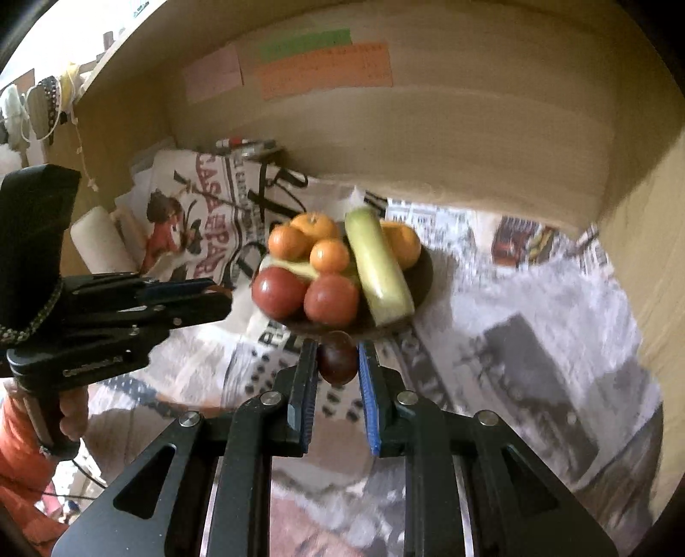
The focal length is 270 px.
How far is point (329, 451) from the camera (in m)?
0.156
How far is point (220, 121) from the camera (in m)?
0.379
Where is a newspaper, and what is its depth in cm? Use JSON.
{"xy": [524, 329], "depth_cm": 20.5}
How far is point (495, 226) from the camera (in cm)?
31.4
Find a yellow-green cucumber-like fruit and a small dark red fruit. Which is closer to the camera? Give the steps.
Yellow-green cucumber-like fruit: pixel (384, 285), depth ≈ 20.3 cm
Small dark red fruit: pixel (336, 352), depth ≈ 11.7 cm
Compare the depths: 11.7 < 20.3
Closer to the camera: small dark red fruit
